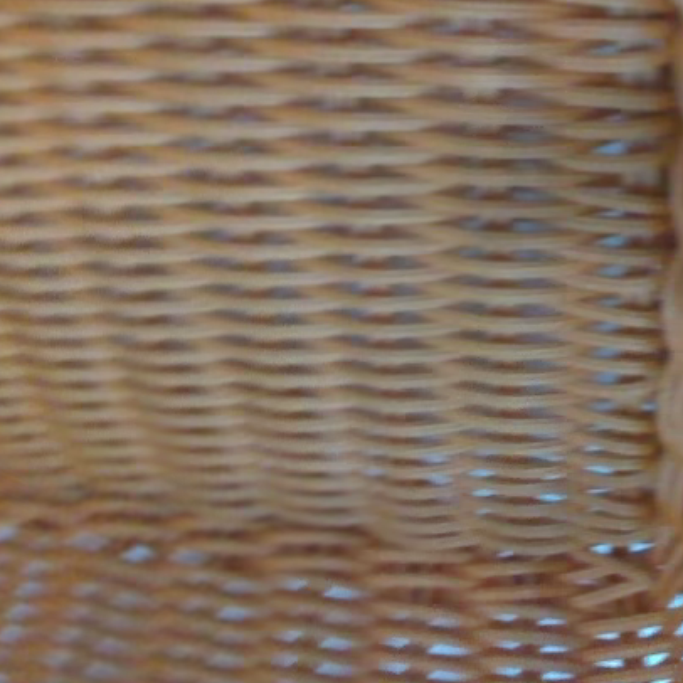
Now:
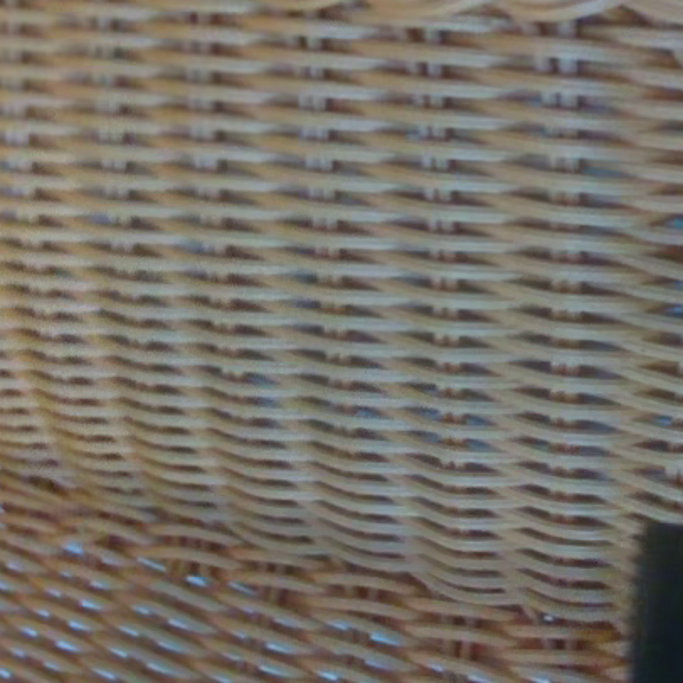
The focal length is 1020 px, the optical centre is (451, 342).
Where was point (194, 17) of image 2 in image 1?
out of view
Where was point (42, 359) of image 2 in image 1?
out of view
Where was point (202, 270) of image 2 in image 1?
out of view
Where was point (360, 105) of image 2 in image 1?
out of view
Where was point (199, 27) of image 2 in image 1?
out of view
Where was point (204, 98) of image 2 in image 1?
out of view
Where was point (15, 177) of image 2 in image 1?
out of view
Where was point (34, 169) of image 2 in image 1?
out of view
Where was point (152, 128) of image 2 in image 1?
out of view
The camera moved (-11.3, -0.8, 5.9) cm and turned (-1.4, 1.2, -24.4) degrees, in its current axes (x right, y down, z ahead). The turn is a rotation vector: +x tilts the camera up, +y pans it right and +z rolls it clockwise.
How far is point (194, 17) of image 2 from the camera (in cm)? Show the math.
Same point in image 1: out of view, so can't triangulate
Depth by eye ≈ 19.0 cm
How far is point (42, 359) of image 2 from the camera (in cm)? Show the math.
Same point in image 1: out of view, so can't triangulate
Depth by eye ≈ 23.9 cm
